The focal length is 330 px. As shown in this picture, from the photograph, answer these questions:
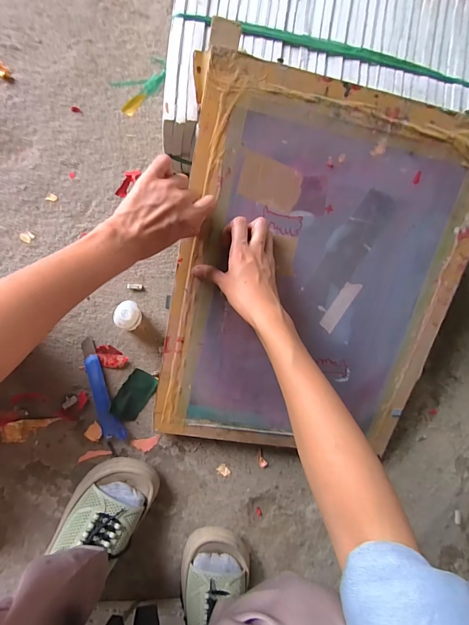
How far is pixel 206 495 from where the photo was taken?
20.51 inches

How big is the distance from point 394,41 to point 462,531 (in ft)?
2.635

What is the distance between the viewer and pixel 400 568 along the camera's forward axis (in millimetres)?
215

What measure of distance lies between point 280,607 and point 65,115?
64.6 centimetres

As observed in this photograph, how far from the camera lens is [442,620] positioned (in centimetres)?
19.2

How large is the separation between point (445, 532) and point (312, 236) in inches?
23.77

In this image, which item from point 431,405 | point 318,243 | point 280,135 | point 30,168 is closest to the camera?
point 280,135

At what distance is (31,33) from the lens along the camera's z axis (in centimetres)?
49.4

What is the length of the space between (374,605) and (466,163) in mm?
451

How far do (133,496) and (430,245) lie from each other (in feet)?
1.737

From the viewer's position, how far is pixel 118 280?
505 millimetres

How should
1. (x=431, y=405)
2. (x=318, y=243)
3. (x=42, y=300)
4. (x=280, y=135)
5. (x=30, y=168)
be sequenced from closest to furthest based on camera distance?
(x=42, y=300) → (x=280, y=135) → (x=318, y=243) → (x=30, y=168) → (x=431, y=405)

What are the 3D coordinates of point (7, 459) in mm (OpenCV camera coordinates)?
(-336, 217, 457)

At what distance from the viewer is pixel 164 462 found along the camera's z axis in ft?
1.676

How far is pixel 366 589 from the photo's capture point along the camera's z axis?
0.212 metres

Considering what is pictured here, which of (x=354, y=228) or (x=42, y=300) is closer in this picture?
(x=42, y=300)

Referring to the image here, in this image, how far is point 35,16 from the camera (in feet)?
1.629

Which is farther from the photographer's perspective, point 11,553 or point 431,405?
point 431,405

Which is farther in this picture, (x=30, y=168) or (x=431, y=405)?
(x=431, y=405)

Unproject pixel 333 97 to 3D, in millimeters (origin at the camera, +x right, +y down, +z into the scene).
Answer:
(104, -232, 380)

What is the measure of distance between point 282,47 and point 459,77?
252 mm

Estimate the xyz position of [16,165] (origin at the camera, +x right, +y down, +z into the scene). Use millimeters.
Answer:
(-327, -218, 482)

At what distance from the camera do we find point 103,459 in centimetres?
48.4
